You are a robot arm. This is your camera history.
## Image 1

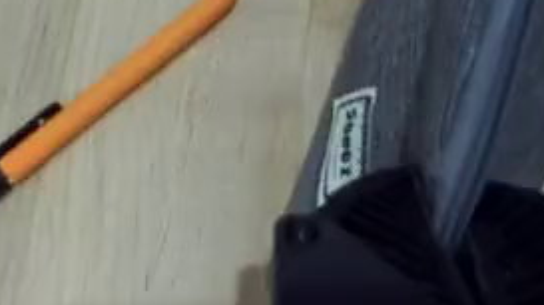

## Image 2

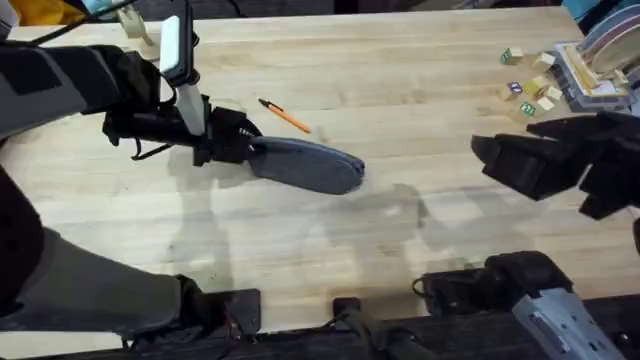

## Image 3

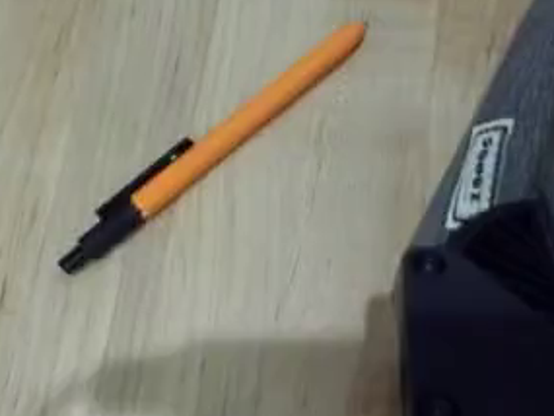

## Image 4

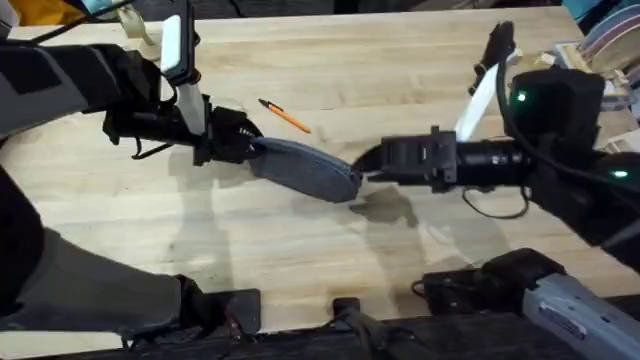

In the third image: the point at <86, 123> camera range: 0.29 metres
